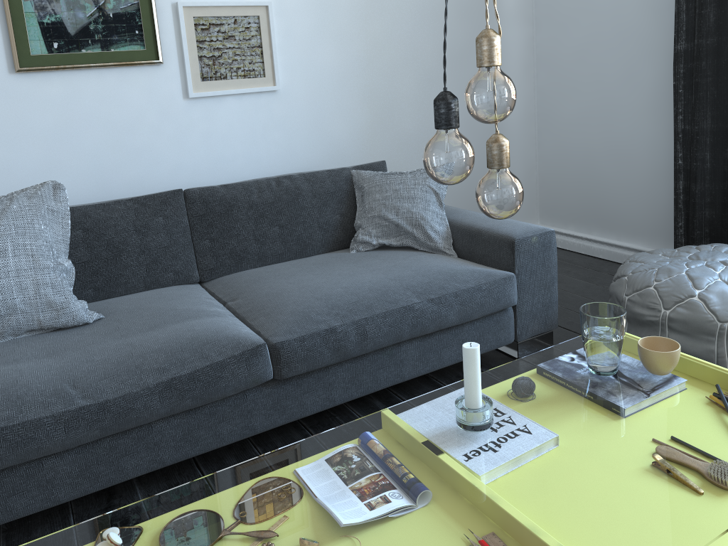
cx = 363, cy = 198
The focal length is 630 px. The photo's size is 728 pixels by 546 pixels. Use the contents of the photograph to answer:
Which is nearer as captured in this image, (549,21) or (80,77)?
(80,77)

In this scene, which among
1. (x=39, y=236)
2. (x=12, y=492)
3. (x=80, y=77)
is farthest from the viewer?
(x=80, y=77)

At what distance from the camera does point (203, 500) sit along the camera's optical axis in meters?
10.7

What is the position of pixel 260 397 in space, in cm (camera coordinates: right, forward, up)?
(-30, 184, -59)

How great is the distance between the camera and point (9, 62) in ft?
7.91

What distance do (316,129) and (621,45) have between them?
163 cm

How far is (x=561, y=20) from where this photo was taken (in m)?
3.54

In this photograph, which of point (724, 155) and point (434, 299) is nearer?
point (434, 299)

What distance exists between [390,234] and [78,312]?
1.22 m

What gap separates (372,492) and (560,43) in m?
9.39

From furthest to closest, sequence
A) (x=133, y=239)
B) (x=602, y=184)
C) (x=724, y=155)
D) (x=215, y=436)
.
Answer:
1. (x=602, y=184)
2. (x=724, y=155)
3. (x=133, y=239)
4. (x=215, y=436)

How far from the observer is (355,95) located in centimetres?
318

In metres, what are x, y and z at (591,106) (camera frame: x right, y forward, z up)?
(1.25, 3.46, 0.50)

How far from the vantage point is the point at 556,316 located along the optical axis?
243 centimetres

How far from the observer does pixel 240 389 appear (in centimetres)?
178

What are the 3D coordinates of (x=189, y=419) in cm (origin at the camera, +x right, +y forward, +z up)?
(-48, 174, -62)

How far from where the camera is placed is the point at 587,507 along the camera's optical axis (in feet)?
31.9

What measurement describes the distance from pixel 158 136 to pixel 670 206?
2479 mm

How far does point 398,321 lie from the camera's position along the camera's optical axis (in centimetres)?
201

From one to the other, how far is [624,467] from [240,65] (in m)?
9.69

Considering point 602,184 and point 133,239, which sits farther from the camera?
point 602,184

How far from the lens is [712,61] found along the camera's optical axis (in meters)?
2.67

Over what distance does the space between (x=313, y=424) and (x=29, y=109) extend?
1.64 meters
